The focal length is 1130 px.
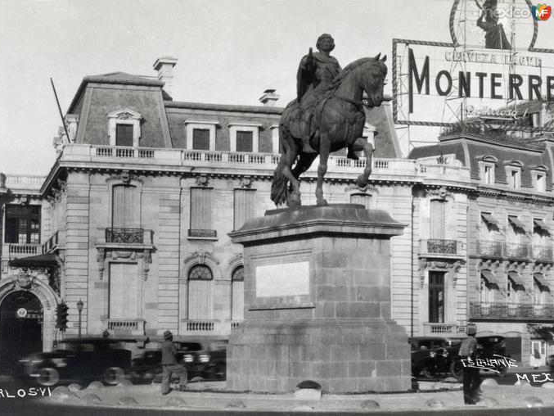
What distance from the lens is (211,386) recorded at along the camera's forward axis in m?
25.5

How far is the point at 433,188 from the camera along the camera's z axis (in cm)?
5873

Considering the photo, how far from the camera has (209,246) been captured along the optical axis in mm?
53977

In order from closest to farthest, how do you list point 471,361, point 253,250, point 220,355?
1. point 471,361
2. point 253,250
3. point 220,355

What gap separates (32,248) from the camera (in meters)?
59.1

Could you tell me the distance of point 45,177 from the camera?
5998cm

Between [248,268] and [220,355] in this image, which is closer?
[248,268]

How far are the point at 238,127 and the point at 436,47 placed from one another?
12.4 m

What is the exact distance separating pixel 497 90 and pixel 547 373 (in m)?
28.7

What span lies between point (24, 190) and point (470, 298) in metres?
24.3

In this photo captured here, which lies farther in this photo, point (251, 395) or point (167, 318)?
point (167, 318)

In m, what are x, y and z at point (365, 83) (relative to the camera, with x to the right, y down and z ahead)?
(1.82, -2.57, 23.36)

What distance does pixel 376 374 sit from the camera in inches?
873

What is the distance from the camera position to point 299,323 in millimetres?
22559

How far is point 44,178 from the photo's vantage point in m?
60.2

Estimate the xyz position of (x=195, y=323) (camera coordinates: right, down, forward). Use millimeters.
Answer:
(-3787, 5321, 52483)

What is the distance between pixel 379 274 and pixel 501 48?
136ft

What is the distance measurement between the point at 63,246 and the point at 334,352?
33399 millimetres

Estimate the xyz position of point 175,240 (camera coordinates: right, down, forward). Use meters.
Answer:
(-4.78, 1.52, 53.43)

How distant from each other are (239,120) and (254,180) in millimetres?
3737

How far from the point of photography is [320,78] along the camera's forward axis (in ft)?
79.3

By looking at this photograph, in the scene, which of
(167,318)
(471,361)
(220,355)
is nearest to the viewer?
(471,361)
